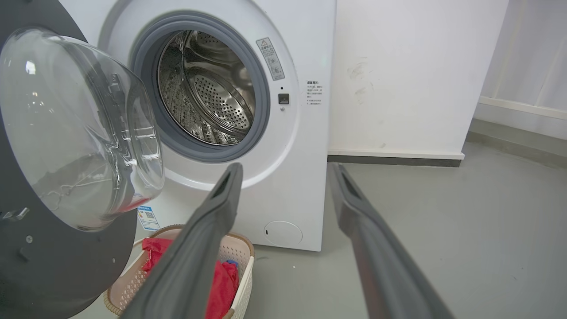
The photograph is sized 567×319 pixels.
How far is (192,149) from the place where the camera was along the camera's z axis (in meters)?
0.586

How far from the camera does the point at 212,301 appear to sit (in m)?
0.445

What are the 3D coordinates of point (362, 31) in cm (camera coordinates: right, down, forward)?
(32.3, -50.2, 85.9)

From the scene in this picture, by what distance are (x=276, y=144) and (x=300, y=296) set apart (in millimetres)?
405

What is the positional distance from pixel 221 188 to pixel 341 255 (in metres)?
0.677

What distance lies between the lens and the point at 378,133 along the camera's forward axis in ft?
3.424

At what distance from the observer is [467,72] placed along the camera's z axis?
2.787 ft

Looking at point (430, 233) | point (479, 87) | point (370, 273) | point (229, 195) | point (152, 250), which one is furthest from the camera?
point (479, 87)

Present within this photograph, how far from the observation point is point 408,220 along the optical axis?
2.543 feet

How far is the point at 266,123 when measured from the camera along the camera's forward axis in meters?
0.506

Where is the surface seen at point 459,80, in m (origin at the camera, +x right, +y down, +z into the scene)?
(0.729, -0.316, 0.871)

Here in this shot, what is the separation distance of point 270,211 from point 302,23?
44.8cm

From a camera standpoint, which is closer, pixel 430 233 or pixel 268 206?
pixel 268 206

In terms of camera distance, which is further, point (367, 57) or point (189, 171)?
point (367, 57)

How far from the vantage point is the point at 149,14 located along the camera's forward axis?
434 millimetres

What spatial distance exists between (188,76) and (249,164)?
53.1 centimetres

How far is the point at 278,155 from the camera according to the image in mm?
531

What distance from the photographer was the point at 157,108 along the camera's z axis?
56.4cm

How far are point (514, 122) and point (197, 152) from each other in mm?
1716

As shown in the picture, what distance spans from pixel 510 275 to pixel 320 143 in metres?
0.668

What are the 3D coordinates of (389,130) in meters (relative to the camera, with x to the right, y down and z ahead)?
(0.510, -0.132, 1.025)

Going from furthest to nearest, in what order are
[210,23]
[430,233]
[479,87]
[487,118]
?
[487,118], [479,87], [430,233], [210,23]

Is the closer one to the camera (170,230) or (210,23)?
(210,23)
